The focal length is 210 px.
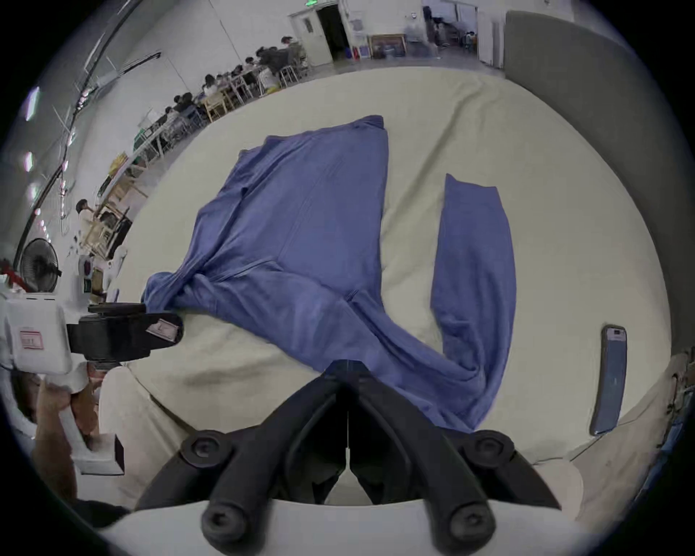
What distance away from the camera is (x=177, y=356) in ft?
0.781

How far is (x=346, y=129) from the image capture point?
0.386 m

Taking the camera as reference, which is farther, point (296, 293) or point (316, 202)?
point (316, 202)

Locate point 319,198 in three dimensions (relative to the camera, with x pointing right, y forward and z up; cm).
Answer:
(-4.2, 29.6, 12.2)

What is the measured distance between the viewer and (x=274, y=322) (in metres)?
0.227

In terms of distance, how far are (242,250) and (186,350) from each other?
18.1 centimetres

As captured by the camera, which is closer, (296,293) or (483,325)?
(483,325)

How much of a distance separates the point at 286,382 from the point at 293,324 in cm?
6.5

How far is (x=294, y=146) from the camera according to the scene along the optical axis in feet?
1.305

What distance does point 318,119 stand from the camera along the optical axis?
1.469 feet

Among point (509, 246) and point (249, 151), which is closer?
point (509, 246)

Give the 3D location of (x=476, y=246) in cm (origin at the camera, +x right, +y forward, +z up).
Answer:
(15.0, 20.8, 3.7)

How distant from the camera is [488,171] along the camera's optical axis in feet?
0.834

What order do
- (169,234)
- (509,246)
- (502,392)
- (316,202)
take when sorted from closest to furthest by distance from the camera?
(502,392) → (509,246) → (316,202) → (169,234)

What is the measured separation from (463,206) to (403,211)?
0.083 metres

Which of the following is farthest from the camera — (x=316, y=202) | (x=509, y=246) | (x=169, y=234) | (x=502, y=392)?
(x=169, y=234)

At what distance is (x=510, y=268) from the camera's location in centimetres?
18.9

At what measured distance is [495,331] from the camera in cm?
16.4

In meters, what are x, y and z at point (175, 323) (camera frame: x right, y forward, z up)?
(-0.285, 0.257, -0.074)

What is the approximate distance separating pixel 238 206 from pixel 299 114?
0.422m

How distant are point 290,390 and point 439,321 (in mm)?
170

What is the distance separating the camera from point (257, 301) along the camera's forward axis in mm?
244

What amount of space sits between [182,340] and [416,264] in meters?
0.357
